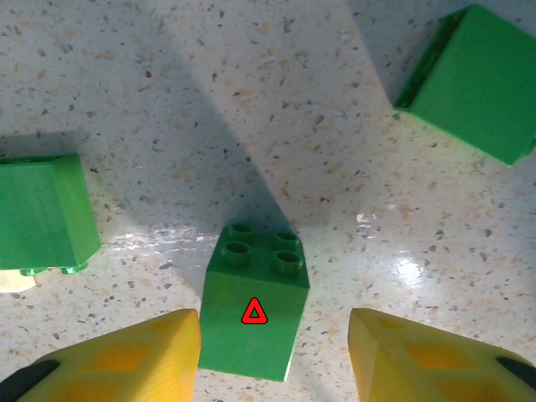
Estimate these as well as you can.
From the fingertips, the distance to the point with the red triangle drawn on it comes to 1.0cm.
